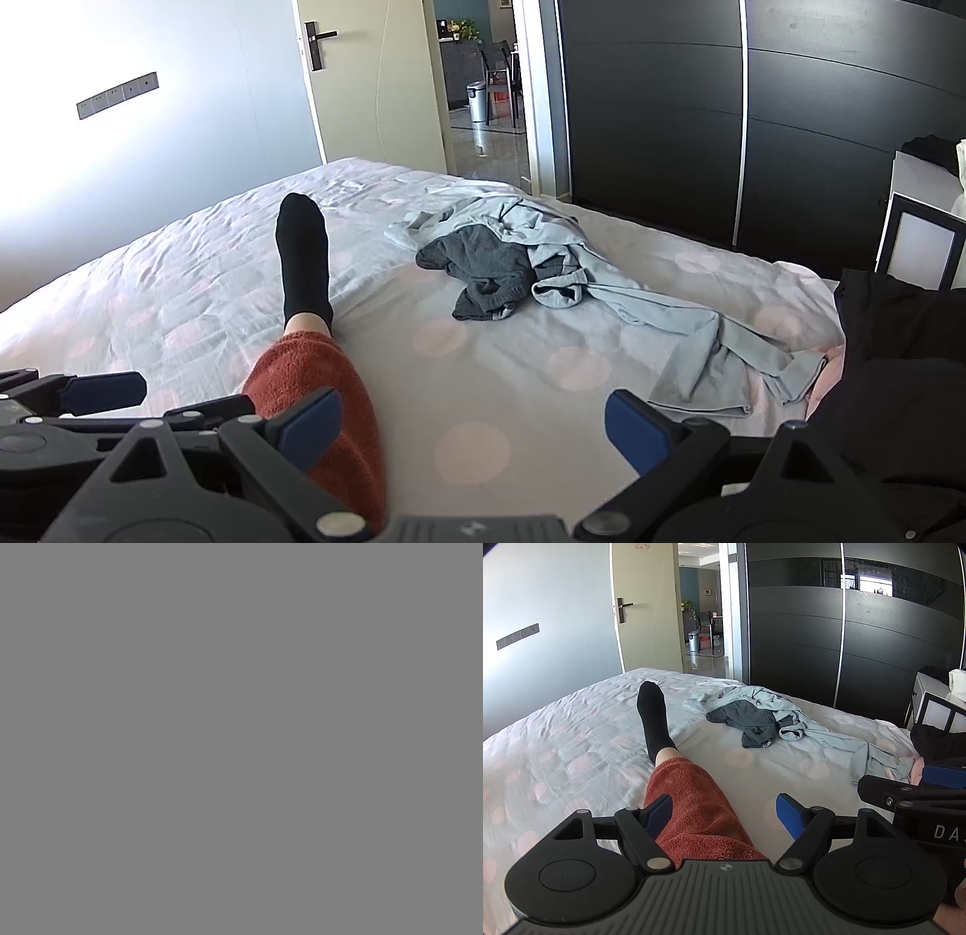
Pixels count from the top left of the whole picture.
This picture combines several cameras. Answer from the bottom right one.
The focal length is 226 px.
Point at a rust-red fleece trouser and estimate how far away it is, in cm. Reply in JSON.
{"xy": [694, 805], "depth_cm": 29.2}
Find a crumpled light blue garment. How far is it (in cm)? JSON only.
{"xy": [821, 730], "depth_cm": 56.3}
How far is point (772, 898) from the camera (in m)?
0.047
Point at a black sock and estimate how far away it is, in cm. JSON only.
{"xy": [652, 714], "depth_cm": 49.1}
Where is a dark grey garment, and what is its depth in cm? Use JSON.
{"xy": [749, 720], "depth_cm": 60.4}
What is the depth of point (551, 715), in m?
0.852
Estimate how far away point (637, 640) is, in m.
1.915
